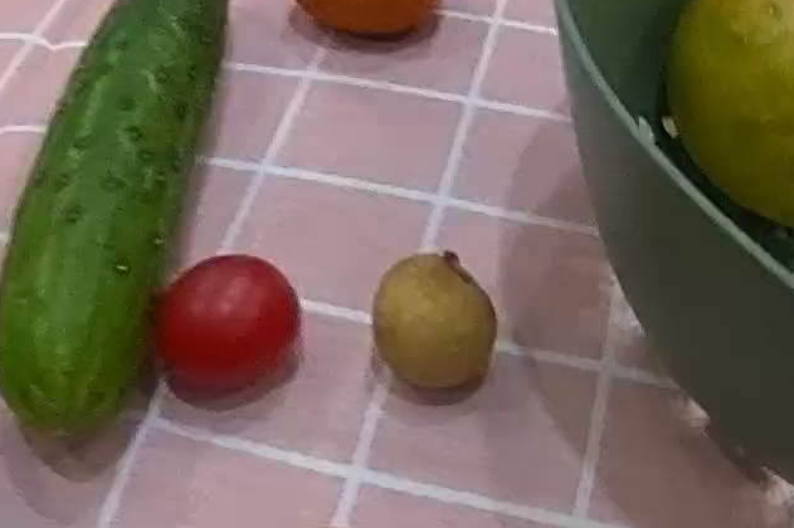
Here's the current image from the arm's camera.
In the camera's view, which way would the cucumber need to slide to line up with the red tomato at [228, 319]: left or right?
[A] left [B] right
Answer: B
Suppose the red tomato at [228, 319] gets packed so it sits right over the cucumber. In the photo, does the red tomato at [228, 319] move right or left?
[A] right [B] left
Answer: B
If a waterline drawn on the image rose steadily from its bottom edge, which of the red tomato at [228, 319] or the cucumber would it reach last?
[A] the cucumber [B] the red tomato
Answer: A
